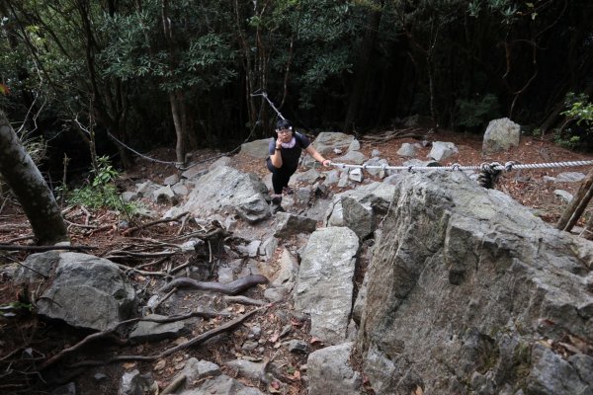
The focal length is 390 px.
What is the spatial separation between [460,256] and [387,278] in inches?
23.9

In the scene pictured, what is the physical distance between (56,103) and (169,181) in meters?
4.15

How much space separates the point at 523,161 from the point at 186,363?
6793mm

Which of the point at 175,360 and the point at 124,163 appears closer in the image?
the point at 175,360

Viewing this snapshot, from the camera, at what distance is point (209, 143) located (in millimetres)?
11516

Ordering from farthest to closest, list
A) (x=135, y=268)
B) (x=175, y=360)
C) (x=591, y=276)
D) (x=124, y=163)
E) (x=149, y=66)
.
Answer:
(x=124, y=163), (x=149, y=66), (x=135, y=268), (x=175, y=360), (x=591, y=276)

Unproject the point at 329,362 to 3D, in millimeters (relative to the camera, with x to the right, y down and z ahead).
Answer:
(250, 1251, 2920)

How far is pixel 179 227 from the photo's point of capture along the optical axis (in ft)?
17.7

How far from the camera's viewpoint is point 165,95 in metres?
10.5

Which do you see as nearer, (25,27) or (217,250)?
(217,250)

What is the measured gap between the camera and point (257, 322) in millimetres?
3898

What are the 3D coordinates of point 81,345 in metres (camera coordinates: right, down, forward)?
(-1.69, 1.16, 3.03)

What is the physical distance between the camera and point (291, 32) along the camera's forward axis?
9.58 meters

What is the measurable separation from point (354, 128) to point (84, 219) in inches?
283

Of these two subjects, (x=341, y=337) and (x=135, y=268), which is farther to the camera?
(x=135, y=268)

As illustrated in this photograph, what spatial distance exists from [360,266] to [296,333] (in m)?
1.03

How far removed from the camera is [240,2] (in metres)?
8.98

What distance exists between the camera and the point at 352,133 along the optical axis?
1060cm

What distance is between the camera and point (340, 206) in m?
5.33

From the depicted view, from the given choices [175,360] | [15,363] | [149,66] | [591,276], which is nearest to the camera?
[591,276]

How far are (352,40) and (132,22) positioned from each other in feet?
16.7

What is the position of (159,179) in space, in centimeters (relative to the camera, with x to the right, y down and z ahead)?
(-377, -50, 1064)

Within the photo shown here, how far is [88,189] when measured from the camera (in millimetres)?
6438
